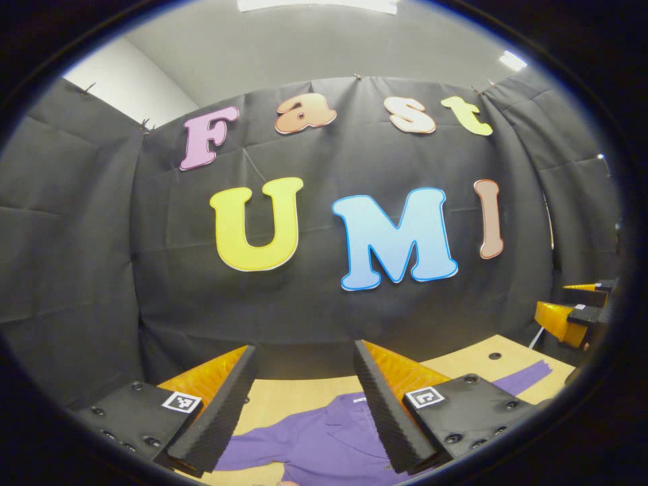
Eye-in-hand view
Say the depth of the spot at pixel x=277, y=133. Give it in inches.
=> About 32.2in.
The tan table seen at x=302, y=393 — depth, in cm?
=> Roughly 54.1cm.
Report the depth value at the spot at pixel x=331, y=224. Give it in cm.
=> Around 72.5cm.
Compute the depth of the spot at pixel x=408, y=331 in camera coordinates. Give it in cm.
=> 66.5cm or so.
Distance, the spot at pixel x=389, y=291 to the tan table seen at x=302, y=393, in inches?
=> Roughly 19.2in in a straight line.
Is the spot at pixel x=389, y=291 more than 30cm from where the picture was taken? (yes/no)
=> Yes
